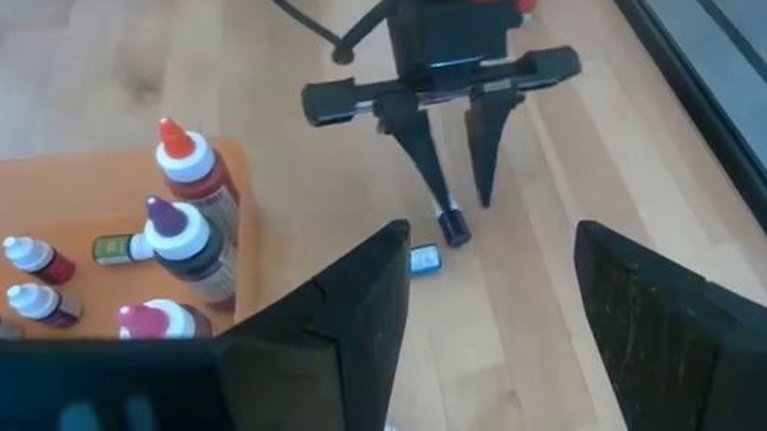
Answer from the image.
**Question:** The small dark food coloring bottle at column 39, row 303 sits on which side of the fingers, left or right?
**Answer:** Left, no doubt.

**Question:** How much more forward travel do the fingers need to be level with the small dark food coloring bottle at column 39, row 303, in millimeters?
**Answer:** About 130 mm along the axis.

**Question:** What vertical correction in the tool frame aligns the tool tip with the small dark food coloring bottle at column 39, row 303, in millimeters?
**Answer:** It's 112 mm down in the gripper's frame.

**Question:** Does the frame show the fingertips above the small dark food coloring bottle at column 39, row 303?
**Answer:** Yes.

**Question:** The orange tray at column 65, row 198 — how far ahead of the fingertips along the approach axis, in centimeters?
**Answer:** That'd be 19.1 cm.

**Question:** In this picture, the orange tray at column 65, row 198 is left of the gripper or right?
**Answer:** I'd say left.

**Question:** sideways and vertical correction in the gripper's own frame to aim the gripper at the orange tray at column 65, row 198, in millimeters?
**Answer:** Shift 273 mm left and 73 mm down.

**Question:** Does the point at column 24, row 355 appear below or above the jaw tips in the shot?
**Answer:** The point at column 24, row 355 appears below the jaw tips in the shot.

